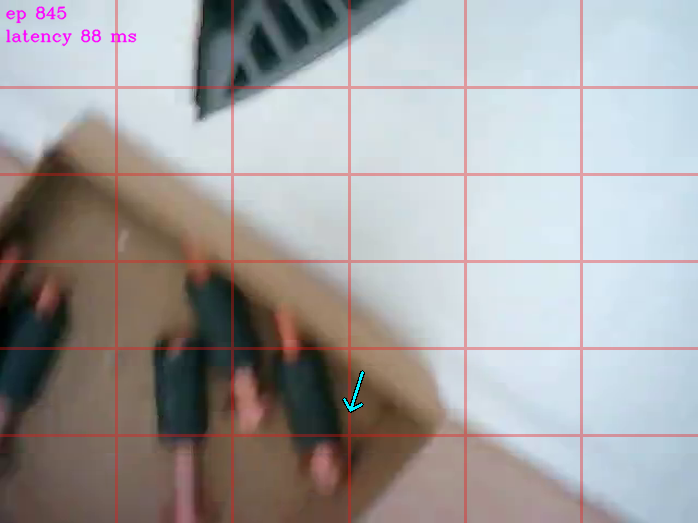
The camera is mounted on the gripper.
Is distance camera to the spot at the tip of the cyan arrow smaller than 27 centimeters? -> No.
